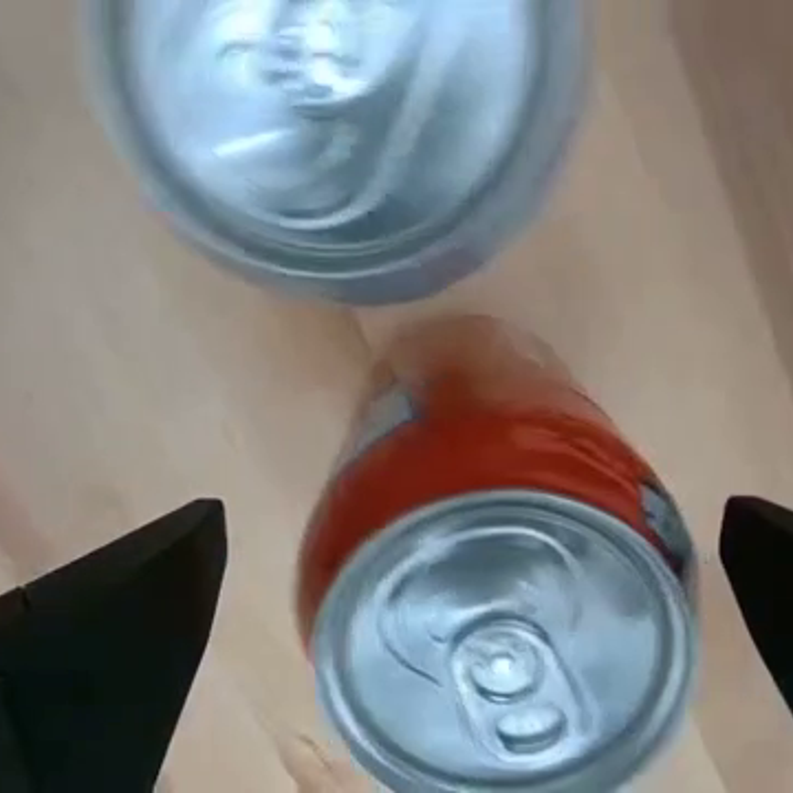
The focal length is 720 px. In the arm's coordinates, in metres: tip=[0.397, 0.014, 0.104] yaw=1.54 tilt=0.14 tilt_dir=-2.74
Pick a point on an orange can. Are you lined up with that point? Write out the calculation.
Orange can: pixel (503, 593)
Where the gripper would land: (486, 523)
Offset right in the image ≈ 0.002 m
Offset up in the image ≈ -0.003 m
Image right, in the arm's axes = (cos(yaw), sin(yaw)) = (cos(1.54), sin(1.54)) = (0.031, 1.000)
Image up, in the arm's axes = (-sin(yaw), cos(yaw)) = (-1.000, 0.031)
Move = offset right × image right + offset up × image up = 0.002 × (0.031, 1.000) + (-0.003) × (-1.000, 0.031) = (0.003, 0.002) m
Target = tip + move = (0.397, 0.014) + (0.003, 0.002) = (0.400, 0.016) m
Distance to move = √(0.003² + 0.002²) = 0.004 m
Lined up (within 0.02 m)? 0.004 < 0.02, so yes
